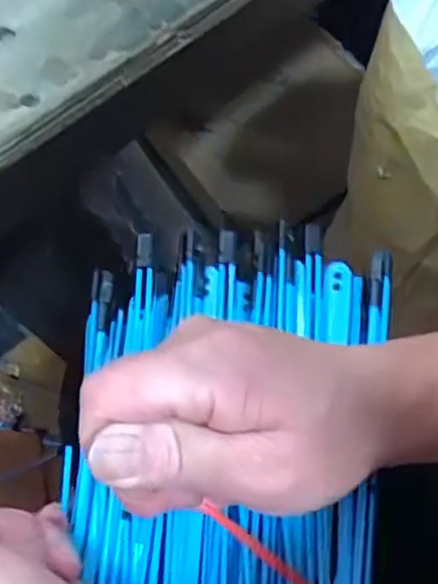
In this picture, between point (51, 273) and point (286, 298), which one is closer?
point (286, 298)

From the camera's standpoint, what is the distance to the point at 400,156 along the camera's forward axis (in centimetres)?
41.0

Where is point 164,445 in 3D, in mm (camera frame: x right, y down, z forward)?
(-15, 43, 179)

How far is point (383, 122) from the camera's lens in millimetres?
413

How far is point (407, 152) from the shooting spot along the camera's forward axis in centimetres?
40.3

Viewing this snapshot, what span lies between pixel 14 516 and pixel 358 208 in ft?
1.130

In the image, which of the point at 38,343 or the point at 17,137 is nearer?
the point at 17,137

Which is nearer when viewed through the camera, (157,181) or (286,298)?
(286,298)

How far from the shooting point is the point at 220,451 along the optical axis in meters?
0.179

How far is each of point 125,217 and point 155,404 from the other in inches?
36.15

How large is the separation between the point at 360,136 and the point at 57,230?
31.37 inches

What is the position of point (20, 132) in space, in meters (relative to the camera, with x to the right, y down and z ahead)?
(-0.089, -0.072, 0.299)

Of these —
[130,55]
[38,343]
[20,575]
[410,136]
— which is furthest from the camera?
[38,343]

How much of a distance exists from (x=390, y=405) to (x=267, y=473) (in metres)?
0.051

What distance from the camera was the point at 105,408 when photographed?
177mm

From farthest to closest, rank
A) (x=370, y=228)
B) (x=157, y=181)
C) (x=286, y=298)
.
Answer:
1. (x=157, y=181)
2. (x=370, y=228)
3. (x=286, y=298)

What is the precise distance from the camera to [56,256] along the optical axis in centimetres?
118.4

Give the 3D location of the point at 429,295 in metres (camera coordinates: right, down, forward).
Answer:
(0.148, 0.003, 0.455)

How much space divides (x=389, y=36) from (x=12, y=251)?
2.953 feet

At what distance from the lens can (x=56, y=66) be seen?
31.7cm

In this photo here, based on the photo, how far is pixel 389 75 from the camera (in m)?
0.395

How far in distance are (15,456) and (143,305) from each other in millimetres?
846

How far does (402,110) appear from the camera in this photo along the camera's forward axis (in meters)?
0.387
